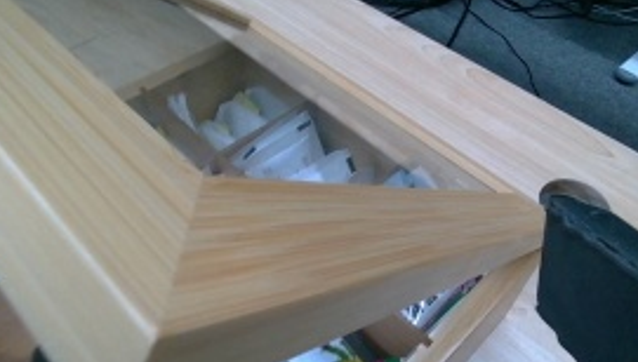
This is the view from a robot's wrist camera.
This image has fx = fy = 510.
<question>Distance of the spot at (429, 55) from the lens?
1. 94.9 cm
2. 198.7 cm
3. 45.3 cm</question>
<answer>3. 45.3 cm</answer>
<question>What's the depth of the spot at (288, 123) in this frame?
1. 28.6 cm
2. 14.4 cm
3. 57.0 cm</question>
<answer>1. 28.6 cm</answer>
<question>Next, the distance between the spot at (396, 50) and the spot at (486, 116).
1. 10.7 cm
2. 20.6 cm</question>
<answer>1. 10.7 cm</answer>
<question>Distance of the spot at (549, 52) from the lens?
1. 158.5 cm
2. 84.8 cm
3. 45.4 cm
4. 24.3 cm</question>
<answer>1. 158.5 cm</answer>
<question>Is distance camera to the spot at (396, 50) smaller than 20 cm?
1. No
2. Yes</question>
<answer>1. No</answer>
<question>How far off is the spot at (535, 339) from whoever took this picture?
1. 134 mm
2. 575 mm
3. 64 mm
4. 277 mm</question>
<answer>4. 277 mm</answer>
